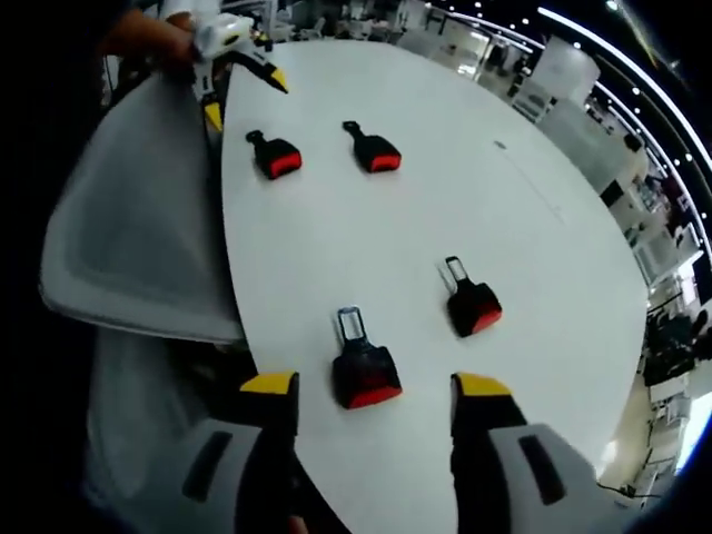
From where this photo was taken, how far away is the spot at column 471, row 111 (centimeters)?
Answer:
54.5 centimeters
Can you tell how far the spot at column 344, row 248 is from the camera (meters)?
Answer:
0.249 meters
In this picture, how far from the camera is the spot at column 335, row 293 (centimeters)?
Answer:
22.6 centimeters
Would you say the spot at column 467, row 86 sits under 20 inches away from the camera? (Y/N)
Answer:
N
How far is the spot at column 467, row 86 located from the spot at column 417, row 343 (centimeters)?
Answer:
117.3 centimeters
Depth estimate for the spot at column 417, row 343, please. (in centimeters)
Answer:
21.5 centimeters
